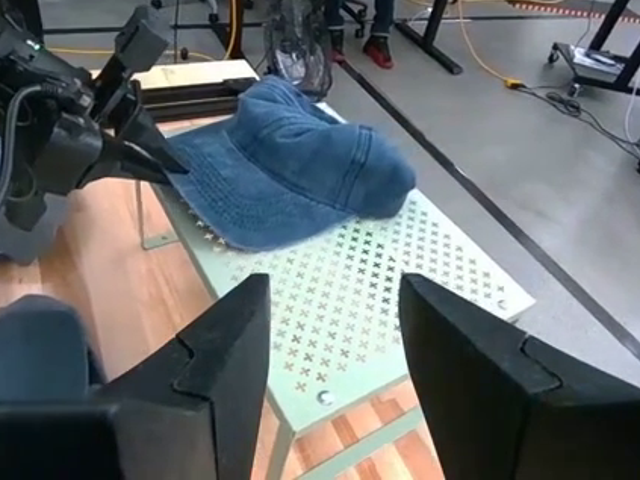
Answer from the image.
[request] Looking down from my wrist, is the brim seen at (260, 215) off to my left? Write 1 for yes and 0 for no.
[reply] 1
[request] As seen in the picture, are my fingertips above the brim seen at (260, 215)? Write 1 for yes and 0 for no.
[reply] 0
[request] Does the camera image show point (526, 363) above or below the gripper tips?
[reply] below
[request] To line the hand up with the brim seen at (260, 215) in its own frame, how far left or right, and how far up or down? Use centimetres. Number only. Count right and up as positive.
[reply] -3.9, -9.1
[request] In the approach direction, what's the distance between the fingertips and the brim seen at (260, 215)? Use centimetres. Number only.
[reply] 27.8
